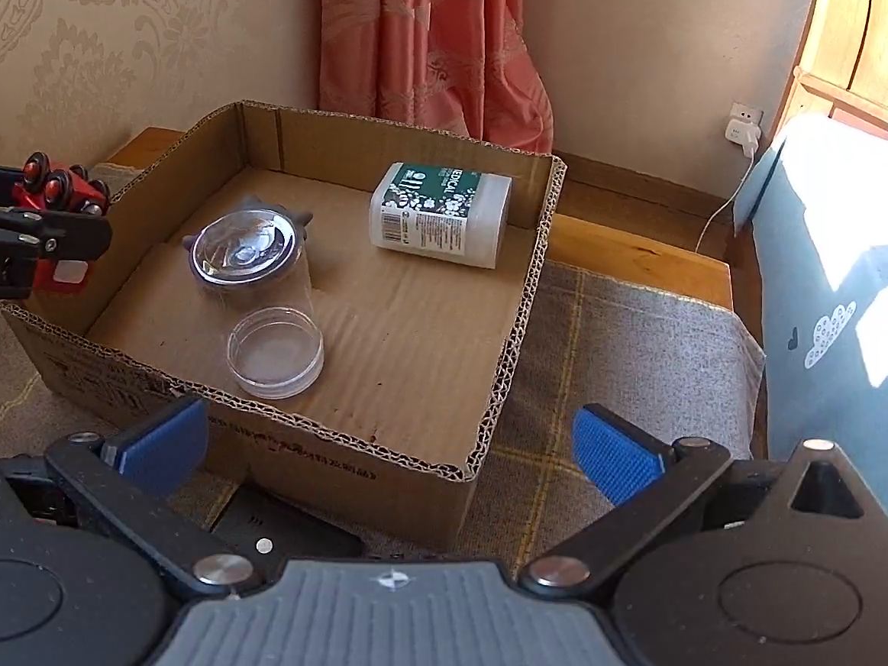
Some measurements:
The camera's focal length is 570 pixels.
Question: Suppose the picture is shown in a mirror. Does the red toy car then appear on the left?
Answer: no

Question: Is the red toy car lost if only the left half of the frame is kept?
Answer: no

